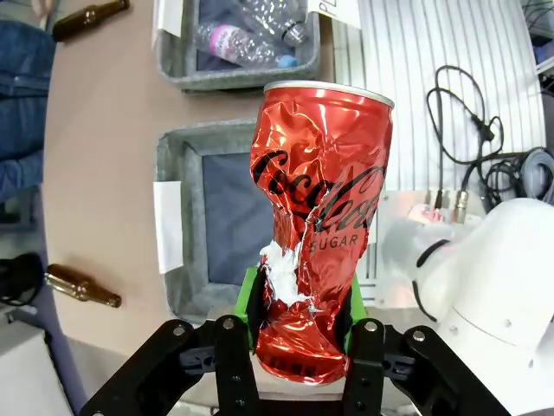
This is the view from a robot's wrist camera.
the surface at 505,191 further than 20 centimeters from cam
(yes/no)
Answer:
Yes
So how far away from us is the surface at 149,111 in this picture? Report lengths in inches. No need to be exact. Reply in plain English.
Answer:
The camera is separated from the surface at 149,111 by 20 inches.
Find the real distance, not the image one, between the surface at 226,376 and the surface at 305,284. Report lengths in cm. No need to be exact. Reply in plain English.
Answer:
The distance of the surface at 226,376 from the surface at 305,284 is about 5 centimeters.
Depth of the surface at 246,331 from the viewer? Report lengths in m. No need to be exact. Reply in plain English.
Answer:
From the viewpoint of this photo, the surface at 246,331 is 0.11 meters away.
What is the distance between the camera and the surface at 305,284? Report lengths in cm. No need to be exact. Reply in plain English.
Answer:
In camera coordinates, the surface at 305,284 has a depth of 12 centimeters.
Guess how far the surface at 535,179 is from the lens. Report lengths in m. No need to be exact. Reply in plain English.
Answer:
From the lens, the surface at 535,179 is about 0.44 meters away.
